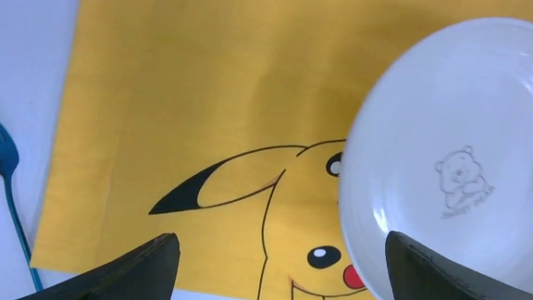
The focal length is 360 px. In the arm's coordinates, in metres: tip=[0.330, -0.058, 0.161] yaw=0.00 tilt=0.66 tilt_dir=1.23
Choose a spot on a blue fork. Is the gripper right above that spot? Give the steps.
Blue fork: at (1, 149)
Going straight down, the gripper lands at: (238, 173)
Offset right in the image ≈ -0.162 m
Offset up in the image ≈ 0.026 m
Image right, in the arm's axes = (cos(yaw), sin(yaw)) = (cos(0.00), sin(0.00)) = (1.000, 0.000)
Image up, in the arm's axes = (-sin(yaw), cos(yaw)) = (0.000, 1.000)
Move = offset right × image right + offset up × image up = -0.162 × (1.000, 0.000) + 0.026 × (0.000, 1.000) = (-0.162, 0.026) m
Target = tip + move = (0.330, -0.058) + (-0.162, 0.026) = (0.168, -0.032) m
Distance to move = √((-0.162)² + 0.026²) = 0.164 m
Lined up (within 0.02 m)? 0.164 ≥ 0.02, so no
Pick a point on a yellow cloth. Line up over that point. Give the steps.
Yellow cloth: at (201, 68)
Going straight down, the gripper lands at: (238, 173)
Offset right in the image ≈ -0.024 m
Offset up in the image ≈ 0.078 m
Image right, in the arm's axes = (cos(yaw), sin(yaw)) = (cos(0.00), sin(0.00)) = (1.000, 0.000)
Image up, in the arm's axes = (-sin(yaw), cos(yaw)) = (0.000, 1.000)
Move = offset right × image right + offset up × image up = -0.024 × (1.000, 0.000) + 0.078 × (0.000, 1.000) = (-0.024, 0.078) m
Target = tip + move = (0.330, -0.058) + (-0.024, 0.078) = (0.306, 0.020) m
Distance to move = √((-0.024)² + 0.078²) = 0.082 m
Lined up to begin with (within 0.02 m)? 0.082 ≥ 0.02, so no
